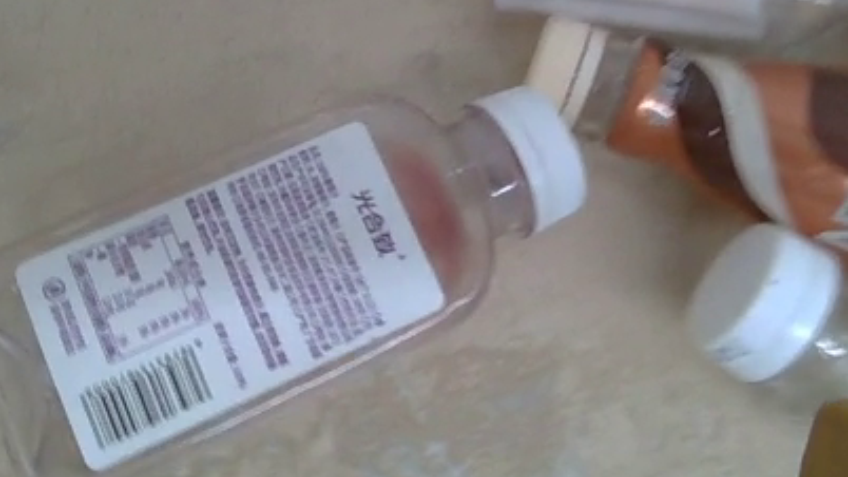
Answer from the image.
If the brown bottle at (832,161) were dragged vertically to the bottom of the photo, would the bottom-left quarter contain it? -> No
Seen through the front of a slide of this image, which side holds the brown bottle at (832,161), right or left? -> Right
